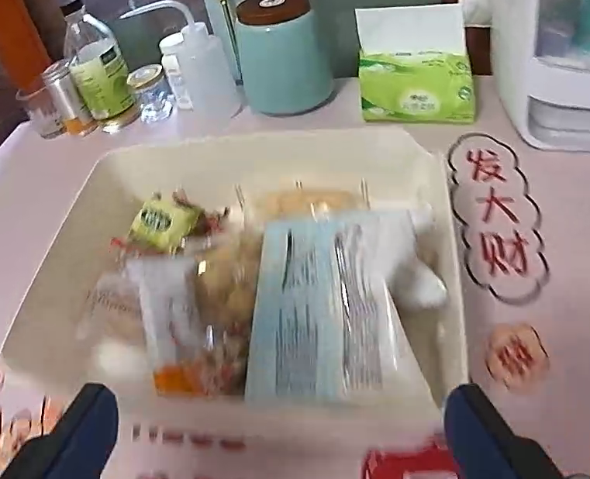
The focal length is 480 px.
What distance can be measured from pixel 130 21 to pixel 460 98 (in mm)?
469

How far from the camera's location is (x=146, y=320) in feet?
1.110

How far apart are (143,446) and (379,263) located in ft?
0.731

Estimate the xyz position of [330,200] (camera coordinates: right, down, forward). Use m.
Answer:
(0.032, -0.035, 0.423)

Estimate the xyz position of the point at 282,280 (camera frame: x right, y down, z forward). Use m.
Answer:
(-0.008, 0.028, 0.314)

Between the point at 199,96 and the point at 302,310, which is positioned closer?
the point at 302,310

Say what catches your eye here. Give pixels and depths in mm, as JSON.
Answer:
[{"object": "teal canister", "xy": [282, 52], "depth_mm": 511}, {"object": "green tissue pack", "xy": [414, 86], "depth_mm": 490}, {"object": "small green packet", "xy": [163, 220], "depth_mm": 402}, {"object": "cream tray", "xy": [61, 260], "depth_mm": 366}, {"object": "pale blue packet", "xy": [319, 322], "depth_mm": 288}]

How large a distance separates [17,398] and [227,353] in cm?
22.4

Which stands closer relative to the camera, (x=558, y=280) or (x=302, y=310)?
(x=302, y=310)

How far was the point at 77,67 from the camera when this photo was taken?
55.8 centimetres

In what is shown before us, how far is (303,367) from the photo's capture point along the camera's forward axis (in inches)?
11.14

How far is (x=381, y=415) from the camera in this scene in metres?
0.231

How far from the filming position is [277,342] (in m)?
0.297

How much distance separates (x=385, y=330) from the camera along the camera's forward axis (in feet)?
0.857

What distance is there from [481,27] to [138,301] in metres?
0.503

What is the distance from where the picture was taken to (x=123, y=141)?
2.006 ft

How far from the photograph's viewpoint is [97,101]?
23.52 inches

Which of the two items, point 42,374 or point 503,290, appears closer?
point 42,374
